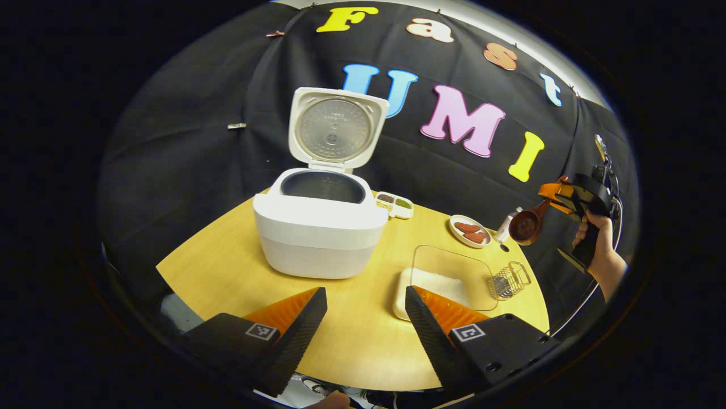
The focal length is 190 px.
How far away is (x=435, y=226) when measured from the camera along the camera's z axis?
0.66 m

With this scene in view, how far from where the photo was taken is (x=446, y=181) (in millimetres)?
768

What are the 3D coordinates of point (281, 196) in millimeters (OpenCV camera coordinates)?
(-131, -22, 265)

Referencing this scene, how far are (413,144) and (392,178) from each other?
201 mm

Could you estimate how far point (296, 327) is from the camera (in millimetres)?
78

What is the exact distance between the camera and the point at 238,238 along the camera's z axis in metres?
0.37

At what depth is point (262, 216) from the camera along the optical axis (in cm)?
23.0

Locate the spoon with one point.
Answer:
(524, 226)

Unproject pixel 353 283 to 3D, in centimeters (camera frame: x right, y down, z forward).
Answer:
(-2.4, 18.3, 36.2)

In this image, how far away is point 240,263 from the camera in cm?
31.6

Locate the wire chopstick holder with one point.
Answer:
[510, 279]

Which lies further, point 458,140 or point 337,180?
point 458,140

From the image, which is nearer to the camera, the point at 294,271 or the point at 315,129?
the point at 294,271

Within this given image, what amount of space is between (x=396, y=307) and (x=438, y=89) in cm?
87.9

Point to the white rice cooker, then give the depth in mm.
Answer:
(320, 227), 248 mm

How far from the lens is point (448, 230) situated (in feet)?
2.14

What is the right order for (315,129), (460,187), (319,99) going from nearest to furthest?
(319,99)
(315,129)
(460,187)

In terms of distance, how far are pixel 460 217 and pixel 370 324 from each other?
61.7 cm

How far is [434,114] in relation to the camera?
25.07 inches

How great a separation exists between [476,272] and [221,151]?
47.24 inches
